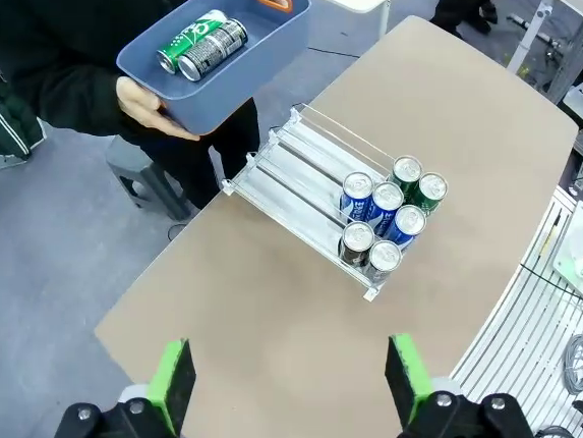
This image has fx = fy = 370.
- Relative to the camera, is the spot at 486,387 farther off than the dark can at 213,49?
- yes
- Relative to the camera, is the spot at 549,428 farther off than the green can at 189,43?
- yes
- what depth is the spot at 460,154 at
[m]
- 0.764m or so.
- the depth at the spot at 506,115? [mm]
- Maybe 796mm.
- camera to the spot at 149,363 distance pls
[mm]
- Approximately 648mm.
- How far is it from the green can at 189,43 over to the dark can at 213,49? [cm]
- Roughly 4.6cm.
